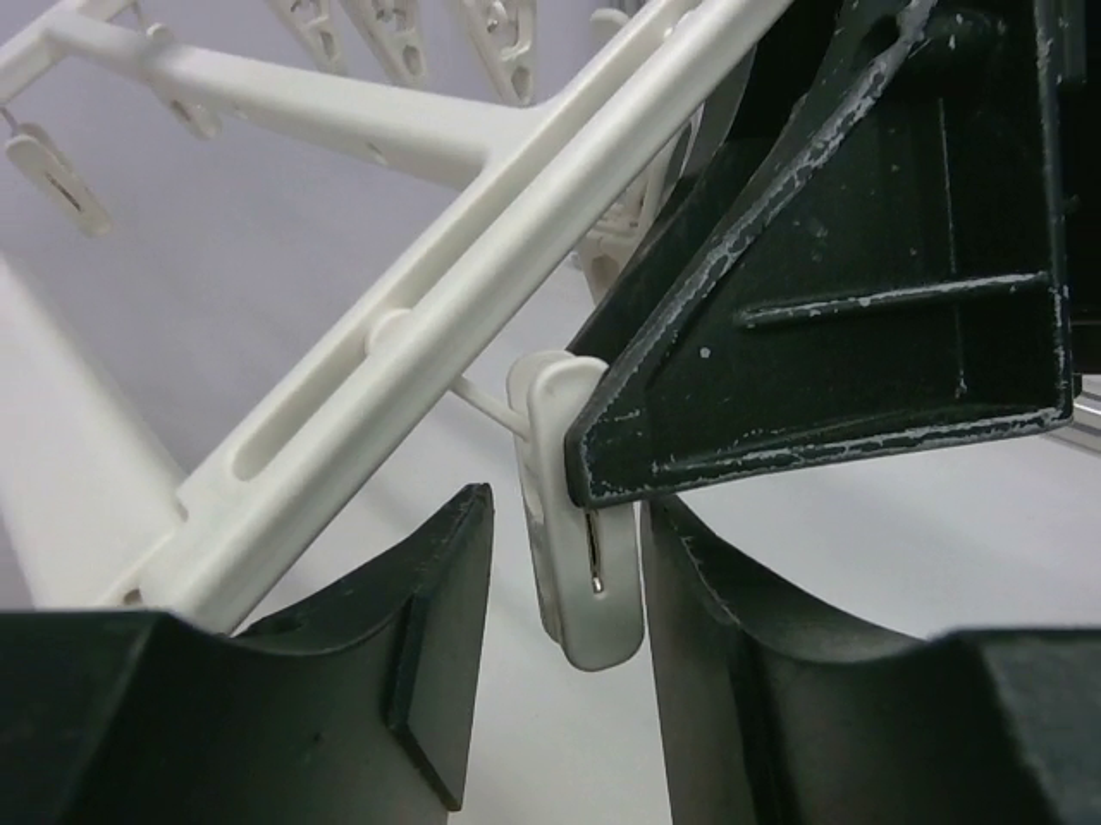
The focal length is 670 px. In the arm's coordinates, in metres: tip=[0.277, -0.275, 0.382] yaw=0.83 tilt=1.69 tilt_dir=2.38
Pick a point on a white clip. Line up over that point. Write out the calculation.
White clip: at (582, 550)
Spot straight below the gripper: (563, 499)
Error right in the picture ≈ 0.007 m
Error up in the picture ≈ -0.028 m
Picture right, in the arm's axes = (cos(yaw), sin(yaw)) = (cos(0.83), sin(0.83)) = (0.675, 0.738)
Picture up, in the arm's axes = (-sin(yaw), cos(yaw)) = (-0.738, 0.675)
Move = error right × picture right + error up × picture up = 0.007 × (0.675, 0.738) + (-0.028) × (-0.738, 0.675) = (0.025, -0.014) m
Goal = tip + move = (0.277, -0.275) + (0.025, -0.014) = (0.302, -0.289) m
Distance to move = √(0.025² + (-0.014)²) = 0.029 m
Lined up already (within 0.02 m)? 0.029 ≥ 0.02, so no
